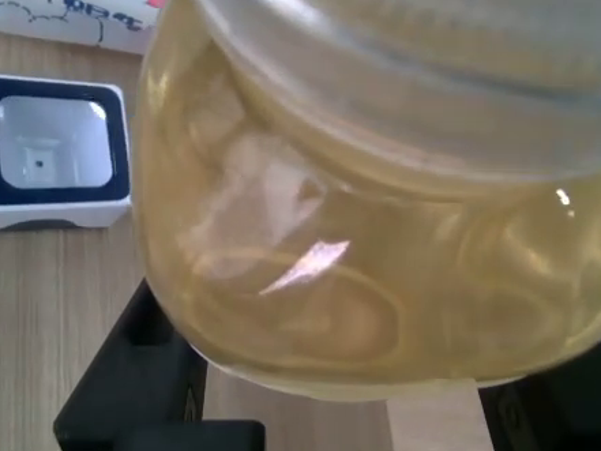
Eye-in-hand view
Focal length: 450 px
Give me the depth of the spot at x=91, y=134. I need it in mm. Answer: about 306 mm
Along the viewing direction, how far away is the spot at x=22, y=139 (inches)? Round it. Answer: about 11 in
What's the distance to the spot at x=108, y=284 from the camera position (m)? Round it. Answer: about 0.35 m
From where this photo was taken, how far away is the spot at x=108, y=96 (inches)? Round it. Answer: about 12 in
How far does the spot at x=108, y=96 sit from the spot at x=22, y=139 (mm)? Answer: about 67 mm
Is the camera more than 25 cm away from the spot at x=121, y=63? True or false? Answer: true
